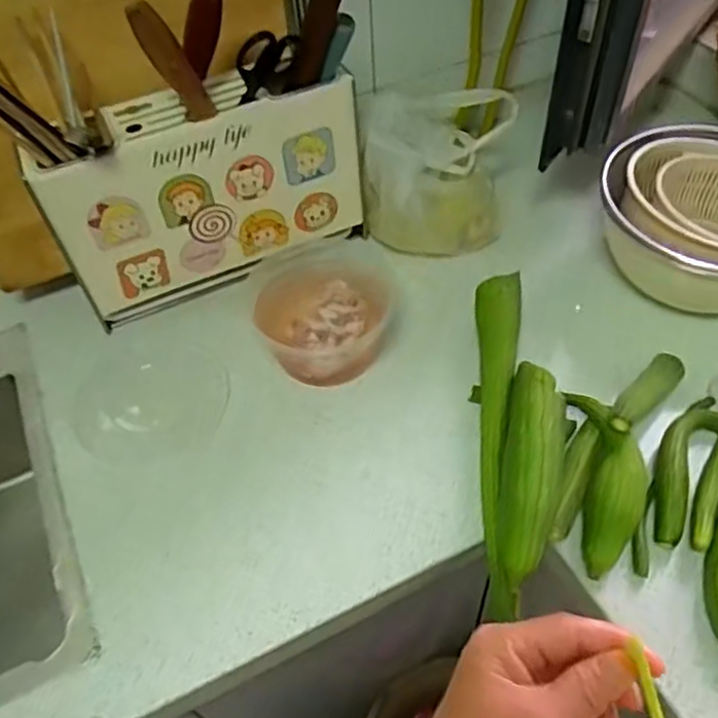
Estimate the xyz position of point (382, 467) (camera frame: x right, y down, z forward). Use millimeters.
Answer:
(24, 113, 690)

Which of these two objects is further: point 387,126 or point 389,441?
point 387,126

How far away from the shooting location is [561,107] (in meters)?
0.737

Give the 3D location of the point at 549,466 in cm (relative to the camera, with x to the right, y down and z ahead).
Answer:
(17.1, 9.6, 59.5)

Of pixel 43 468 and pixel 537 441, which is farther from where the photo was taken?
pixel 43 468

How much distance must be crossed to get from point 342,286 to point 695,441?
1.356 ft

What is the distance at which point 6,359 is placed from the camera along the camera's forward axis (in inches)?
32.61

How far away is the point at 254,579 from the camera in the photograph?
2.041 feet

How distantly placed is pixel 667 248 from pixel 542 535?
0.355 meters

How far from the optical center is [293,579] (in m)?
0.619

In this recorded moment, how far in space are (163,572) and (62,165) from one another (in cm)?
40.7

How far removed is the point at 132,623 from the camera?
1.970 feet

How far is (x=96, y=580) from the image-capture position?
0.631 meters

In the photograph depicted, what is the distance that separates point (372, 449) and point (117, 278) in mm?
350

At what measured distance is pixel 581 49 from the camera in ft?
2.246

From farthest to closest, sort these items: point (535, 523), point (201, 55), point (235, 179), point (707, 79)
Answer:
point (707, 79) > point (235, 179) > point (201, 55) > point (535, 523)

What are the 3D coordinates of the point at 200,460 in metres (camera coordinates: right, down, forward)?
(-0.171, 0.109, 0.717)

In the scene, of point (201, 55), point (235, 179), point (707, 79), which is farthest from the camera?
point (707, 79)

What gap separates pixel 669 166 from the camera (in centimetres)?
79.0

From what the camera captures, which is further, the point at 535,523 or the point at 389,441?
the point at 389,441

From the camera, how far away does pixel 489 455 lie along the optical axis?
0.654 metres

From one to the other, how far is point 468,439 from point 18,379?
535 mm

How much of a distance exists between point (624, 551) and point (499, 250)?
0.414 meters
